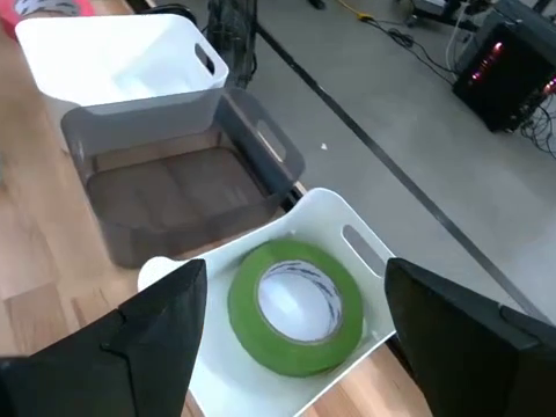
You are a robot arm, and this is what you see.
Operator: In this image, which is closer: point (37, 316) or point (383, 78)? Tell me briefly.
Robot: Point (37, 316).
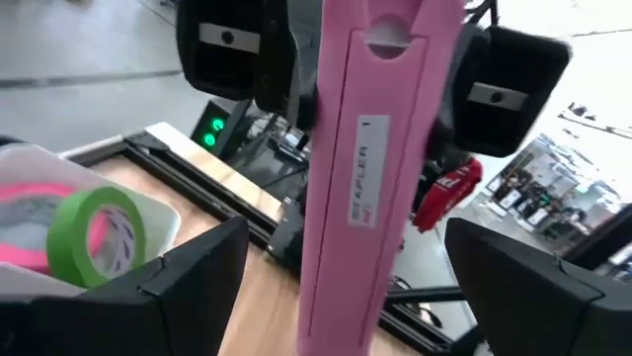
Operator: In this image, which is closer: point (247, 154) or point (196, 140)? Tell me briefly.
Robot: Point (196, 140).
